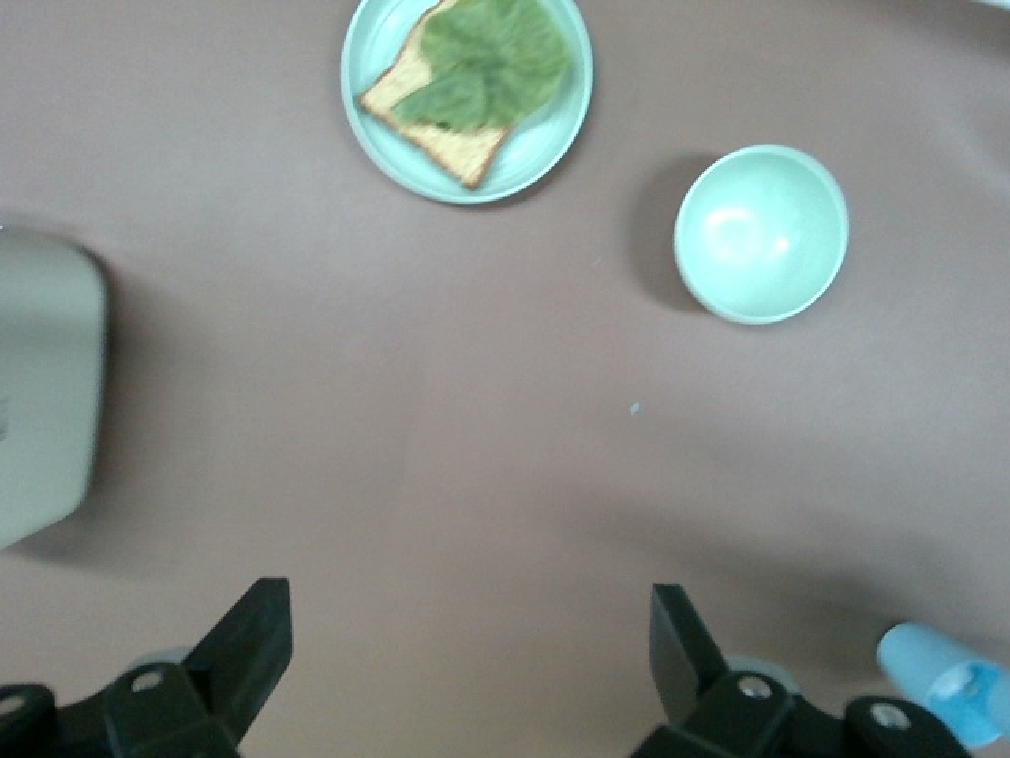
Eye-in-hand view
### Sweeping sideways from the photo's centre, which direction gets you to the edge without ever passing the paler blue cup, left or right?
left

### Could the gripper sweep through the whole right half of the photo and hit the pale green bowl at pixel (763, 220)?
yes

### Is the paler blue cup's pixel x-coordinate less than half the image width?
no

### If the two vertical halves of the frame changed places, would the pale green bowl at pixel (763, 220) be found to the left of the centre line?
yes

